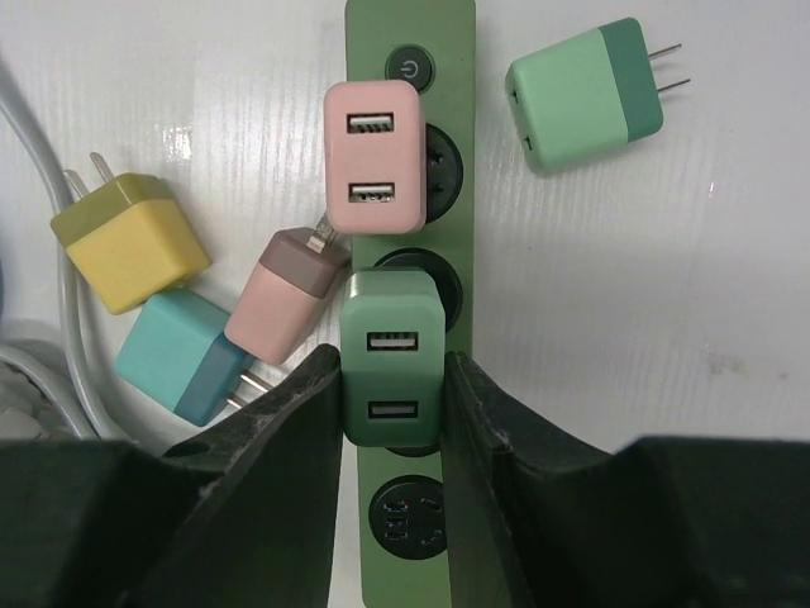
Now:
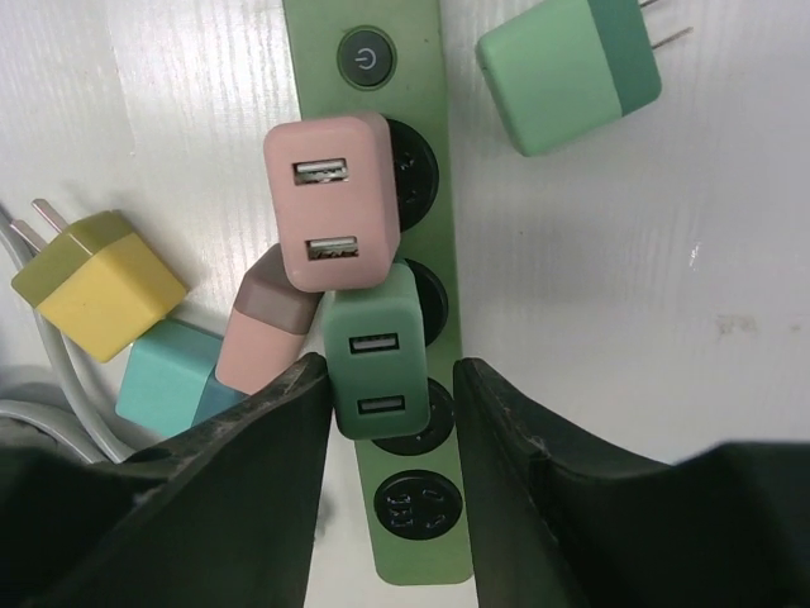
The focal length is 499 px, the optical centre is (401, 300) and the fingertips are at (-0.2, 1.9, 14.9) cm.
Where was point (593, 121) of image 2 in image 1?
[603, 141]
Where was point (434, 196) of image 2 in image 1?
[457, 194]
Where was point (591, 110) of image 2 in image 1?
[602, 131]
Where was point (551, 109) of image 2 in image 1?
[567, 126]
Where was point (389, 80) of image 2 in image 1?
[427, 90]
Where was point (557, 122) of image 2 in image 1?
[572, 138]
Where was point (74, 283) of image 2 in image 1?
[108, 228]
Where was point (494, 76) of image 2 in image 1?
[521, 94]
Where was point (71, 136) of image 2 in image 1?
[138, 109]
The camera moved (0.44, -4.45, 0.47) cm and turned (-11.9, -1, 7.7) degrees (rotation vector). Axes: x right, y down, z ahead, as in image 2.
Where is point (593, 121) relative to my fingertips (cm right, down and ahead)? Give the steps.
Match in image 1: (603, 141)
Lens distortion: small
Corrected for the turn = (603, 141) rotated by (11.9, 1, -7.7) degrees = (601, -15)
Shift in y = -15 - 121 = -136 px
Pixels from centre = -15 - 300 = -315 px
Depth = (focal length × move down - pixels from centre × move ahead) / shift = (499 × (-4.45) - (-315) × 0.47) / (-136) = (-2220.55 - (-148.05)) / (-136) = -2072.5 / (-136) = 15.2 cm
Right of the camera = (x - centre x) × depth / focal length = (593 - 401) × 15.2 / 499 = 5.8 cm
Down from the camera = (y - centre y) × depth / focal length = (121 - 300) × 15.2 / 499 = -5.5 cm
Offset = (right, down, depth) - fingertips = (5.8, -5.5, 15.2) - (-0.2, 1.9, 14.9) = (6.0, -7.4, 0.3) cm
Would closing now pinch that exact spot? no
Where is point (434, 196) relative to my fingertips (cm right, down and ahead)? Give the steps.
Match in image 1: (457, 194)
Lens distortion: small
Corrected for the turn = (457, 194) rotated by (11.9, 1, -7.7) degrees = (447, 71)
Shift in y = 71 - 196 = -125 px
Pixels from centre = 71 - 300 = -229 px
Depth = (focal length × move down - pixels from centre × move ahead) / shift = (499 × (-4.45) - (-229) × 0.47) / (-125) = (-2220.55 - (-107.63)) / (-125) = -2112.92 / (-125) = 16.9 cm
Right of the camera = (x - centre x) × depth / focal length = (434 - 401) × 16.9 / 499 = 1.1 cm
Down from the camera = (y - centre y) × depth / focal length = (196 - 300) × 16.9 / 499 = -3.5 cm
Offset = (right, down, depth) - fingertips = (1.1, -3.5, 16.9) - (-0.2, 1.9, 14.9) = (1.3, -5.4, 2.0) cm
Would closing now pinch that exact spot? no
